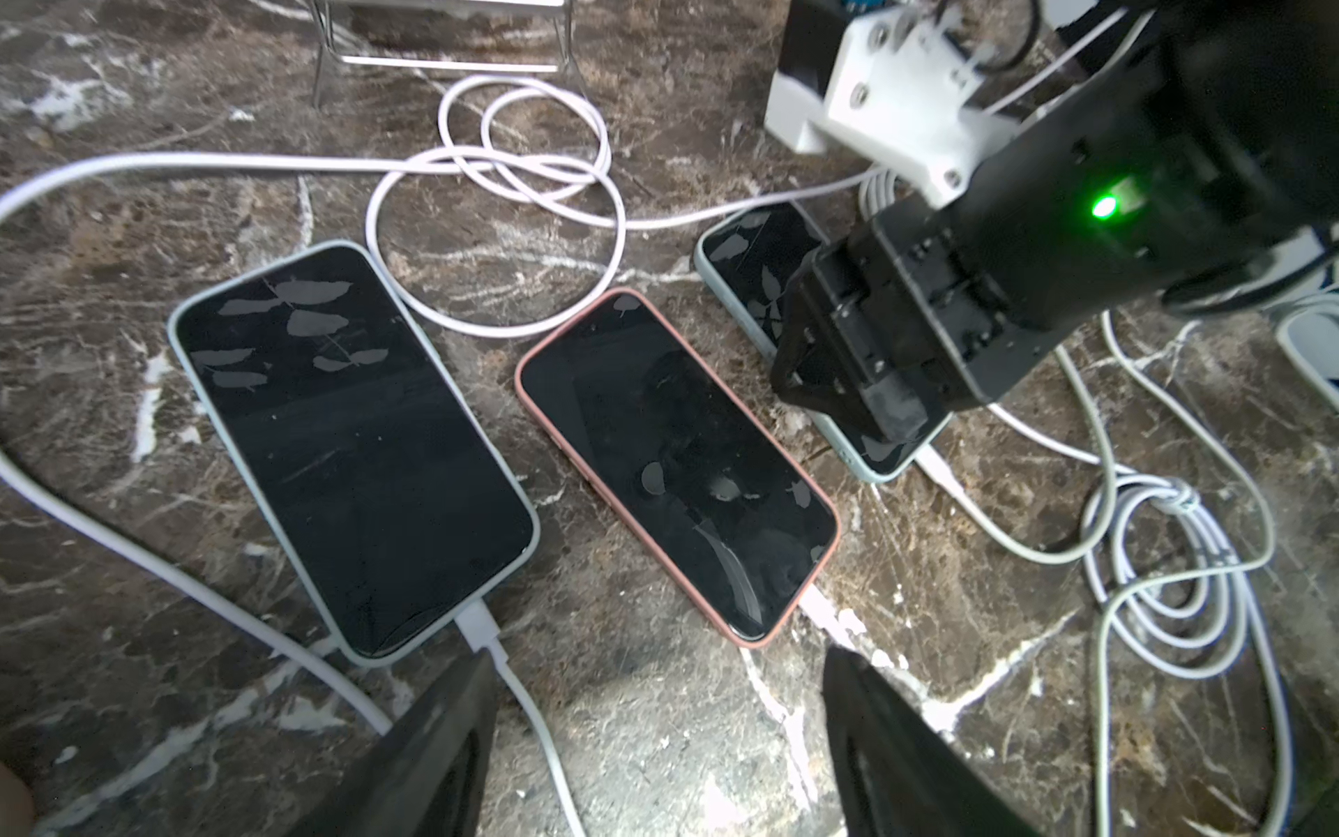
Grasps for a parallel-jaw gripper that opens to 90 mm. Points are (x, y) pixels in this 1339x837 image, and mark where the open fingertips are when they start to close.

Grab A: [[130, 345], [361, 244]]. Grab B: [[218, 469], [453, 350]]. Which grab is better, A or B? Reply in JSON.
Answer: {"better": "B", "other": "off_balance"}

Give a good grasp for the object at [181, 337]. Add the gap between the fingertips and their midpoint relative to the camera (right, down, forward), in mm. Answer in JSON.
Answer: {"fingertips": [[247, 524], [477, 387]], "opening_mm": 90, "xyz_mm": [-112, 16, 184]}

